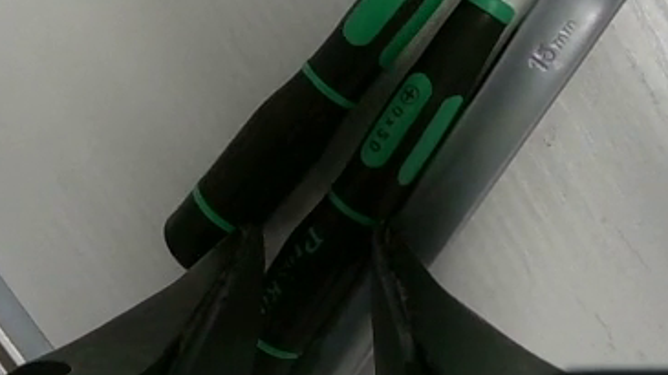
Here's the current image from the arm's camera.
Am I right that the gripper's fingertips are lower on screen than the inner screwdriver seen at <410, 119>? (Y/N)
Y

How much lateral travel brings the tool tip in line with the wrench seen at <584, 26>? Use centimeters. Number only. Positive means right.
+5.0

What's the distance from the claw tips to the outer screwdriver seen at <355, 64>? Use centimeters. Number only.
3.8

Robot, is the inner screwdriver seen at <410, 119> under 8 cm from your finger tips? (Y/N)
Y

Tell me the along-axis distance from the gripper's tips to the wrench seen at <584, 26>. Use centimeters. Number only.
2.2

